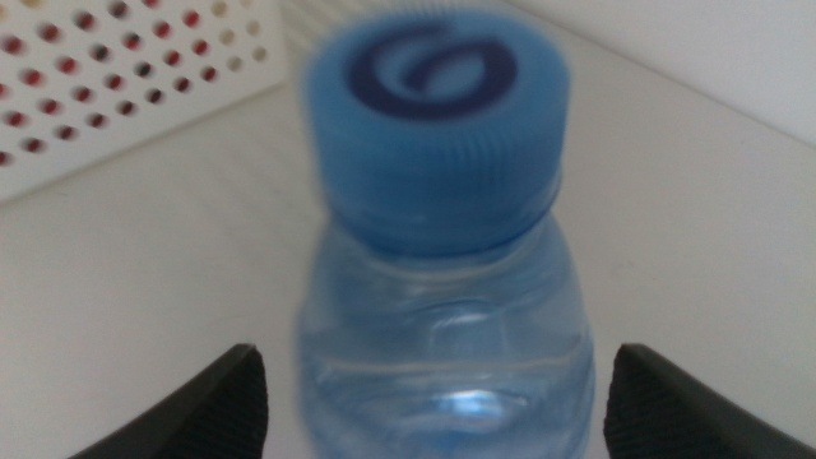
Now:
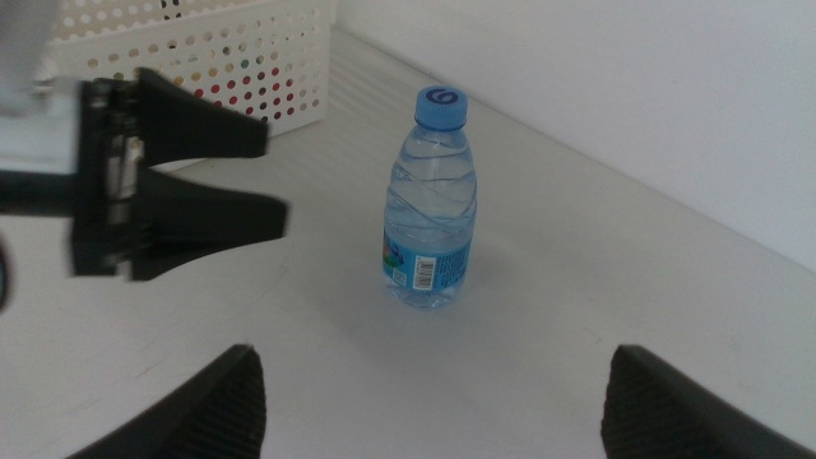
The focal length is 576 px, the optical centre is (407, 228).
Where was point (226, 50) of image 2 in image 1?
out of view
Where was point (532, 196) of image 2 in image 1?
[696, 247]
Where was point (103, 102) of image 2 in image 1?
moved
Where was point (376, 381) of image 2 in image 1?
out of view
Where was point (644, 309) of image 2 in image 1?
out of view
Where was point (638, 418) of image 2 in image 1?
on the gripper
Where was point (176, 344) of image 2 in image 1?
out of view
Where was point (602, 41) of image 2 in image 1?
out of view
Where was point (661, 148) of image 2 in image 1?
out of view
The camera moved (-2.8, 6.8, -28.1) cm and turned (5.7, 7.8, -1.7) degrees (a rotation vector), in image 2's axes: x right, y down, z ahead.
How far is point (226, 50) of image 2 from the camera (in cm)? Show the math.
Match in image 1: out of view, so can't triangulate
Depth ≈ 50.5 cm
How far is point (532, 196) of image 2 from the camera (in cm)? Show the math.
Match in image 1: (696, 247)
Lens distortion: small
Corrected for the turn = (696, 247) rotated by (-5.7, -7.8, 1.7) degrees = (604, 309)
Parallax in y = 309 − 196 = 113 px
Pixels from centre = 309 − 228 = 81 px
Depth = (focal length × move down − pixels from centre × move ahead) ÷ parallax = (576 × 6.8 − 81 × (-28.1)) ÷ 113 = (3916.8 − (-2276.1)) ÷ 113 = 6192.9 ÷ 113 = 54.8 cm
